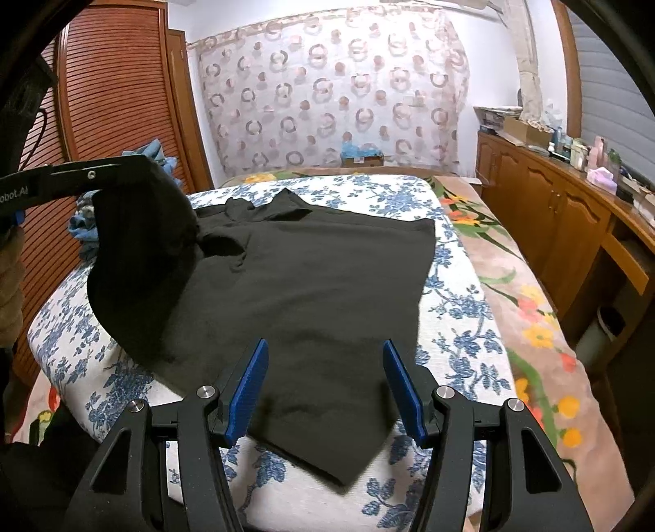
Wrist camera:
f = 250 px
In this image, is the floral bed at (x=463, y=327) over 70 millimeters away from the camera? Yes or no?
Answer:
yes
I'd like the distance from the camera to pixel (x=154, y=301).
Answer:
about 179 millimeters
Pixel (x=344, y=109) vs pixel (x=324, y=254): is the first one farther from the camera? Yes or no?
Answer:
yes
Find the depth of pixel (x=376, y=268).
Answer:
about 206 millimeters
what depth is pixel (x=414, y=406) at
Answer:
about 73 millimeters
So how far away from us is pixel (x=351, y=484) in this picture?
Answer:
about 96 millimeters
I'm checking: pixel (x=484, y=350) further than 320 millimeters from the camera? Yes or no?
Answer:
no
